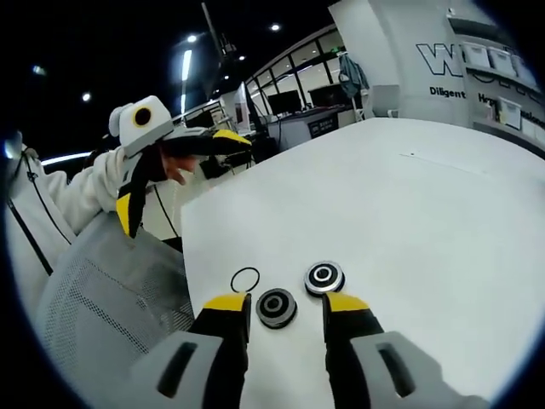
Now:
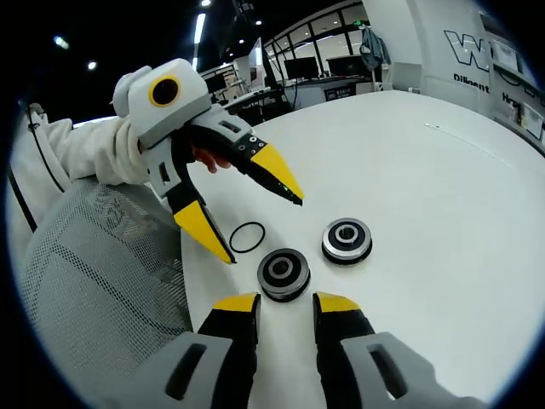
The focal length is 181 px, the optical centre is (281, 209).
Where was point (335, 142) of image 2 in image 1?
[316, 186]
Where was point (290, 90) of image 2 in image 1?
[275, 126]
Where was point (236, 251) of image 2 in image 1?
[236, 292]
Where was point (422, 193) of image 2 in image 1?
[393, 227]
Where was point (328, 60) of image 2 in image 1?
[309, 92]
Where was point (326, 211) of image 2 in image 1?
[308, 254]
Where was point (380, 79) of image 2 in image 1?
[360, 106]
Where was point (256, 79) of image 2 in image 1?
[243, 122]
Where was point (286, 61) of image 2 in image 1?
[270, 97]
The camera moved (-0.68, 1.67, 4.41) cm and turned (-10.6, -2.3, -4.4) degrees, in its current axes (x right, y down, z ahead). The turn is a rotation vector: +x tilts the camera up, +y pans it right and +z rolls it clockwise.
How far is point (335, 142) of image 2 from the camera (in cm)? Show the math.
Same point in image 1: (316, 186)
Lens distortion: too large to triangulate
Depth by eye ≈ 32.1 cm
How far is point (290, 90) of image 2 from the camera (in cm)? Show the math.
Same point in image 1: (275, 126)
Lens distortion: too large to triangulate
Depth by eye ≈ 203.4 cm
